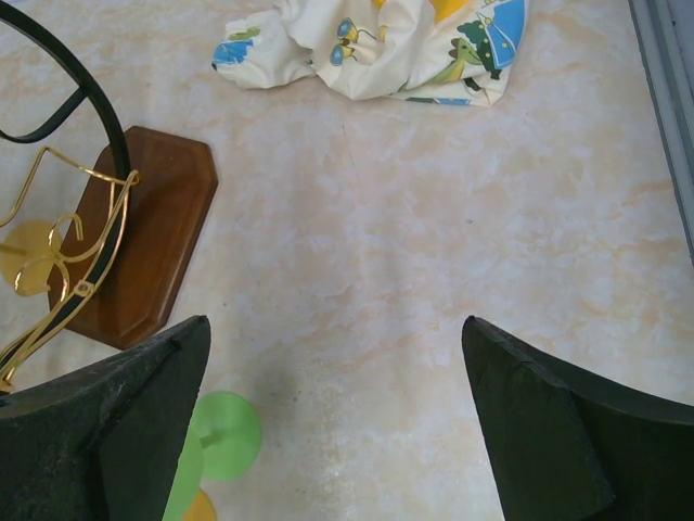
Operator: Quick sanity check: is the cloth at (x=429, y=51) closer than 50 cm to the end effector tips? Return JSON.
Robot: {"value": true}
